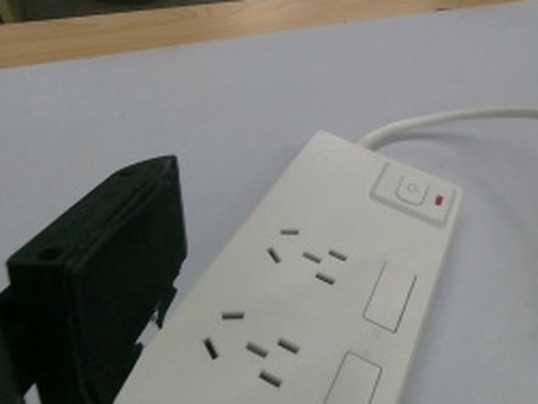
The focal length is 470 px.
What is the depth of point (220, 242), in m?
0.221
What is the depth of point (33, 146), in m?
0.248
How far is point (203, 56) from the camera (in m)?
0.332
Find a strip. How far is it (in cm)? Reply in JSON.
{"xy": [310, 308], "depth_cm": 17.7}
